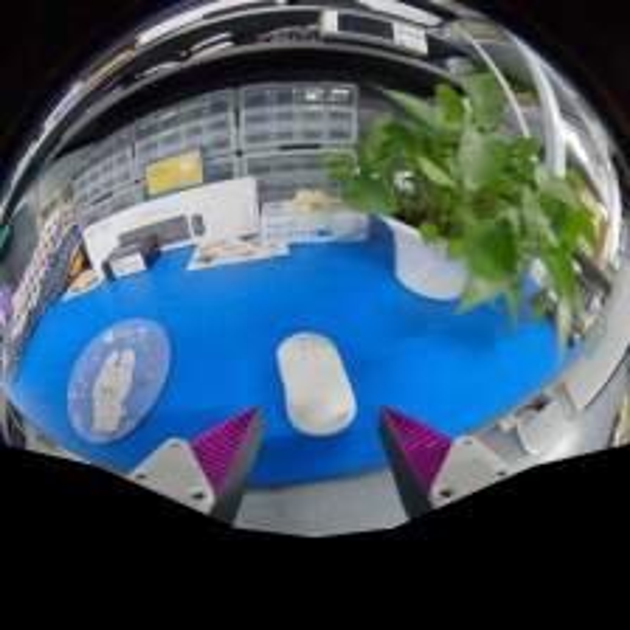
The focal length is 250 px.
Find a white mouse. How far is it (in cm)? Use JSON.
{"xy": [319, 397], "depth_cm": 19.7}
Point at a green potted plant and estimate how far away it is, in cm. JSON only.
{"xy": [468, 212], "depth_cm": 15.9}
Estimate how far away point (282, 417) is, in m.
0.214
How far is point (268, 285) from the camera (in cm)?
37.9
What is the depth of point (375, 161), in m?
0.279
